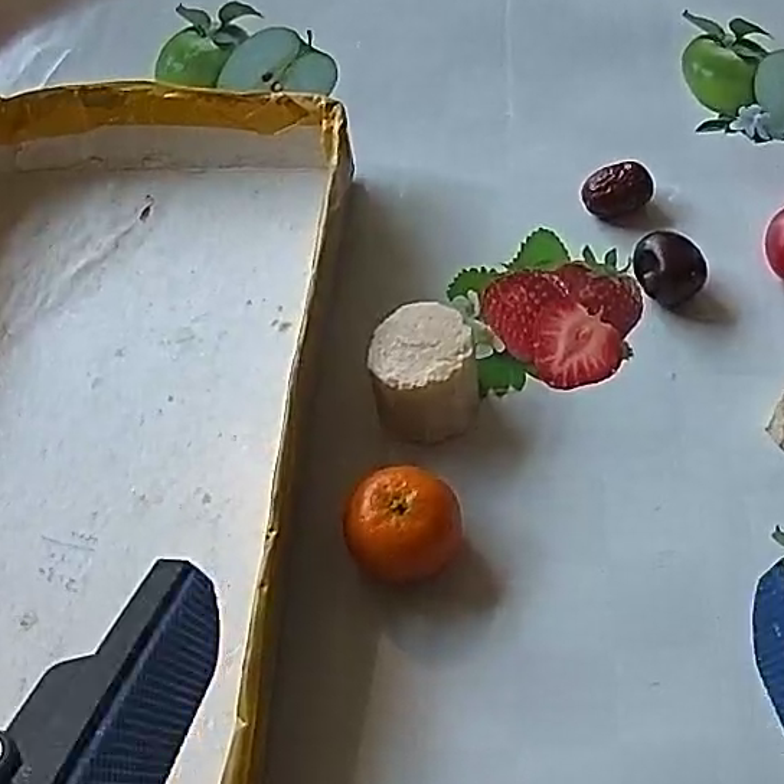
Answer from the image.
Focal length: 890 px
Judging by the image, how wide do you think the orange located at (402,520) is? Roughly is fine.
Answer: roughly 4 cm
